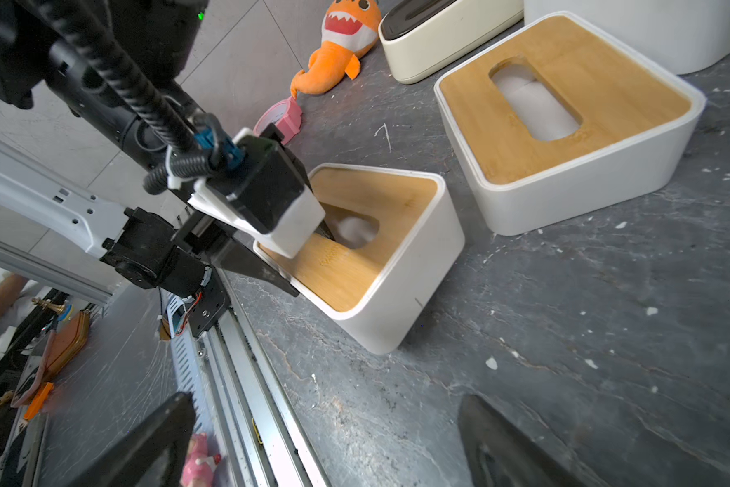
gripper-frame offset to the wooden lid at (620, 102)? 20.1 cm to the right; 8.6 cm up; 15.5 cm forward
